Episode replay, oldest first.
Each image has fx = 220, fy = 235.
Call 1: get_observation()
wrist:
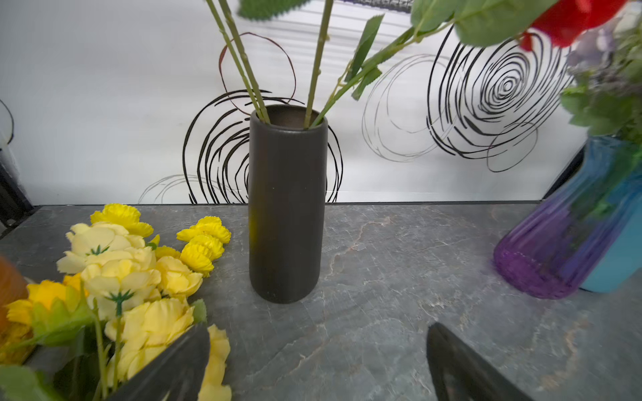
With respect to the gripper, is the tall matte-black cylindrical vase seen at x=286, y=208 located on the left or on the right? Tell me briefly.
I'm going with left.
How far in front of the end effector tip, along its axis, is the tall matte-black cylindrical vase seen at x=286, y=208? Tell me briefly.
Roughly 12.7 centimetres ahead of the tips.
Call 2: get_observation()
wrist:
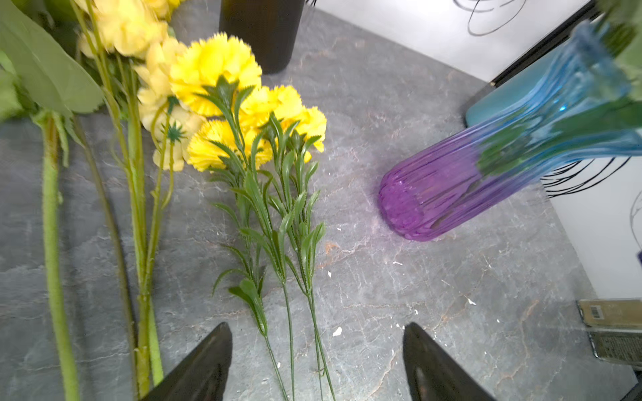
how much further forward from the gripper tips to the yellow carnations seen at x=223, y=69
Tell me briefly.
The yellow carnations seen at x=223, y=69: 12.9 centimetres.
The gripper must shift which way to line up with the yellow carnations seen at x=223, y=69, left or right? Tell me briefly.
I'd say left.
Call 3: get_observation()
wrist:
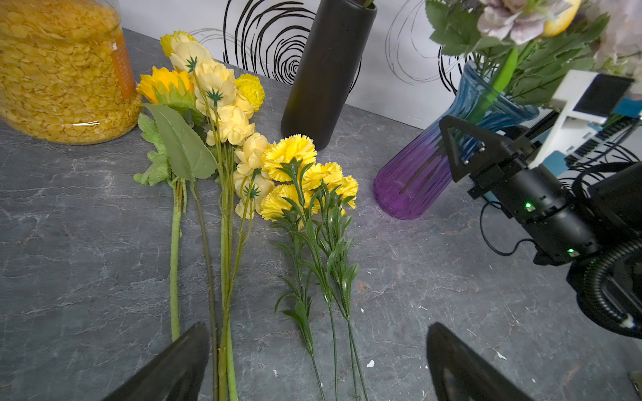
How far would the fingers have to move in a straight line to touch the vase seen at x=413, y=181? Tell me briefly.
roughly 30.9 centimetres
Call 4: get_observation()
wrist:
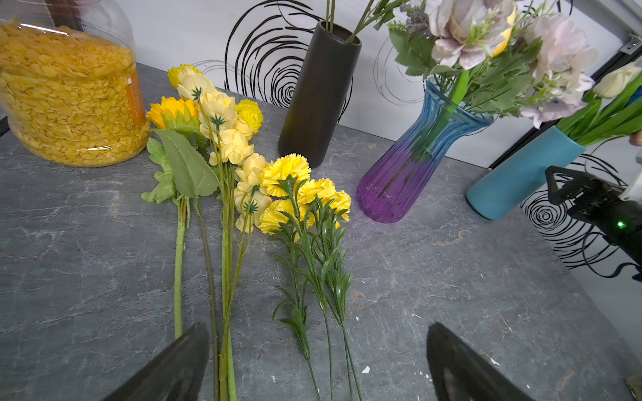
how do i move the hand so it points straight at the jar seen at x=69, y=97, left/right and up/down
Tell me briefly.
About 26.3 centimetres to the left and 7.4 centimetres up.
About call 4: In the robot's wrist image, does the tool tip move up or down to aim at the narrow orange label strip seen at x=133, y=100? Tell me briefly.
Move the hand up.
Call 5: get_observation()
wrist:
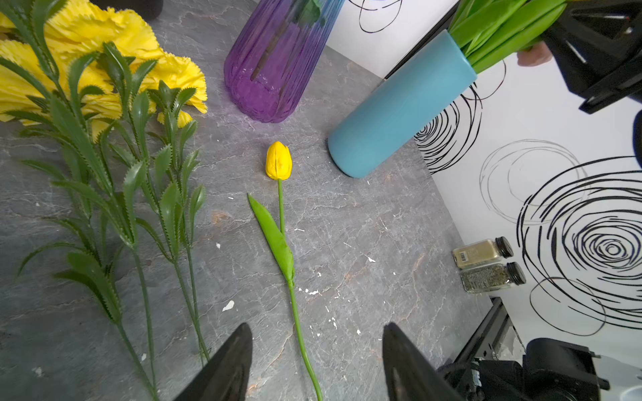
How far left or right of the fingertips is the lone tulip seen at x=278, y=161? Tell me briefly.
Looks like 5.0 centimetres to the left.
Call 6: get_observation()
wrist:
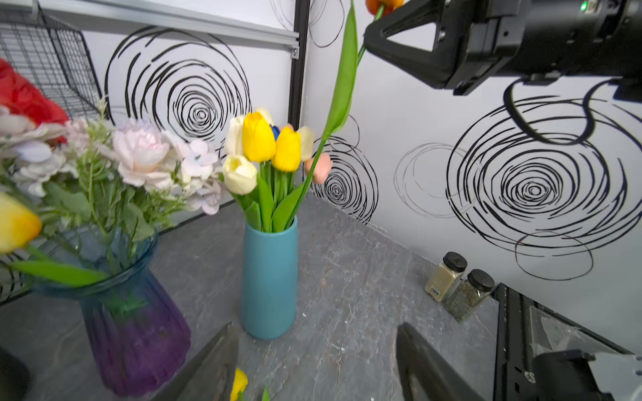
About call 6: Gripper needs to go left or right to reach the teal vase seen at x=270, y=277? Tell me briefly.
Left, no doubt.
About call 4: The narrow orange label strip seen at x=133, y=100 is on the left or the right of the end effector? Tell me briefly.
Left, I think.
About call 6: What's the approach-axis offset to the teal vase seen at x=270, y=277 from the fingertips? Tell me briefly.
I'd say 17.5 centimetres.
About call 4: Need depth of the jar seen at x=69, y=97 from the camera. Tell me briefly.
It's roughly 23.6 centimetres from the lens.
